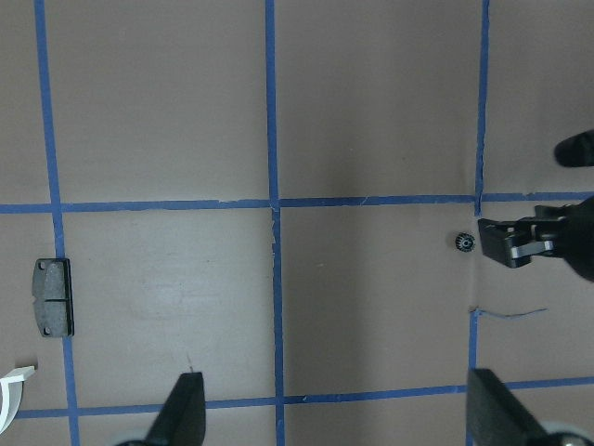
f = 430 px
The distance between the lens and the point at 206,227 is 48.8 cm.
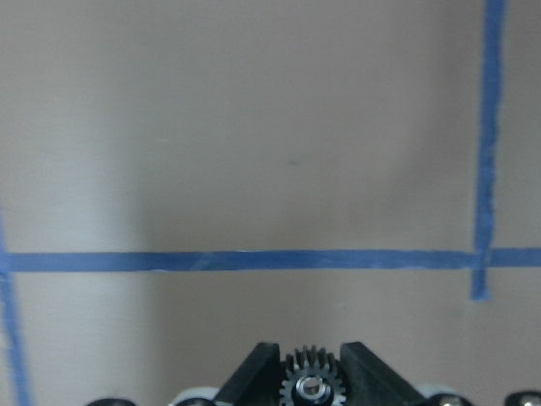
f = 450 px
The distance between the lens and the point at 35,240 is 25.0 cm.
